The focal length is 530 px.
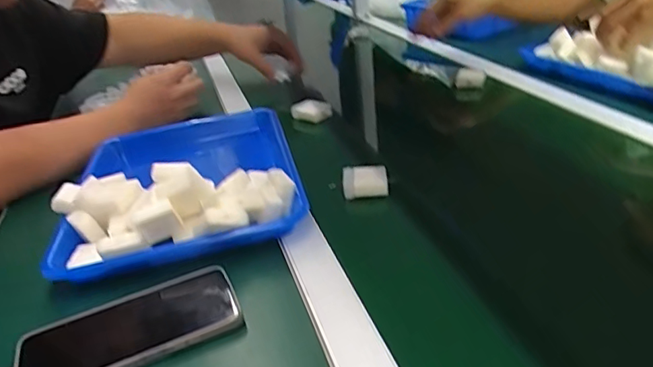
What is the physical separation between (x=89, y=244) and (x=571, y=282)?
1.083 m

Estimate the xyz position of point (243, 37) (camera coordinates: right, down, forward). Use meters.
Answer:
(-0.142, -0.250, 0.903)

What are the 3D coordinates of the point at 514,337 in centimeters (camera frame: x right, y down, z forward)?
(45.1, 36.9, 126.4)

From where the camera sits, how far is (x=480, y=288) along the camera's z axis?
1.268m

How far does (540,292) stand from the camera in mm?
1245

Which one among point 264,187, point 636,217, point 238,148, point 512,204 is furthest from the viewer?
point 512,204

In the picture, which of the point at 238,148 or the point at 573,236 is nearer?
the point at 238,148

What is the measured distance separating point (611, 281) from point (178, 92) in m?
1.025

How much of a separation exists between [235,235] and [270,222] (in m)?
0.033

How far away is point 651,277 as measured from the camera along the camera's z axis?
1.144m

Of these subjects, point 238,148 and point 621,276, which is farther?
point 621,276

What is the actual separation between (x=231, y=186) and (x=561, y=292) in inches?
39.38

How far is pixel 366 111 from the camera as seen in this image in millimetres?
1541

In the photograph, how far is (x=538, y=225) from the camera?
3.985ft

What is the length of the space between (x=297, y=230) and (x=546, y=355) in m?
1.003

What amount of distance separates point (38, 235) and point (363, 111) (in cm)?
102.9

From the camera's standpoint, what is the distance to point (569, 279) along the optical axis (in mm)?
1223

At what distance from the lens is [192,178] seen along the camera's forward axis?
489 mm

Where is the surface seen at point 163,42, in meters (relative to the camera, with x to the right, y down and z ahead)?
(-0.264, -0.230, 0.858)

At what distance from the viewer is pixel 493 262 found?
1.259 metres

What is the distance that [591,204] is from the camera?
1.156 metres

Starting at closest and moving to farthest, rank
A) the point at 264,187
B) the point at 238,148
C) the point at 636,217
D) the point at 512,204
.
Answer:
the point at 264,187, the point at 238,148, the point at 636,217, the point at 512,204
